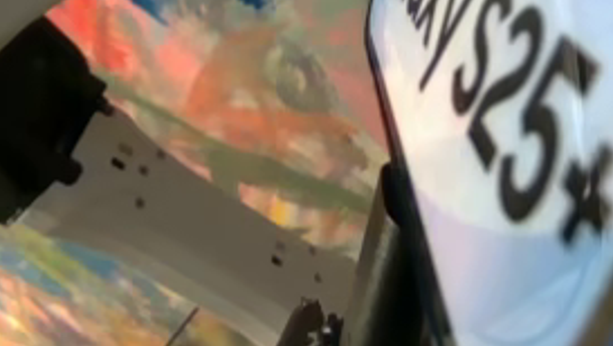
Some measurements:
**Work out how far point (272, 75) is from the camera's viewpoint.**
109 centimeters

**what's the gap in depth from point (3, 156) to point (369, 138)**
81 centimeters

**From point (286, 104), how far is point (279, 88)?**
3 centimeters

**What's the camera's distance to point (286, 104)?**
113 centimeters

**Which is farther out, point (227, 129) or point (39, 162)?**
point (227, 129)

**From the camera's point of view, is point (279, 88) more than 67 centimeters away? Return a boolean.**
true

**What's the as-the-crow-flies distance from point (227, 129) to point (3, 156)?**
85 centimeters

**Can you estimate how far point (39, 162) is from point (369, 138)?**
83 centimeters

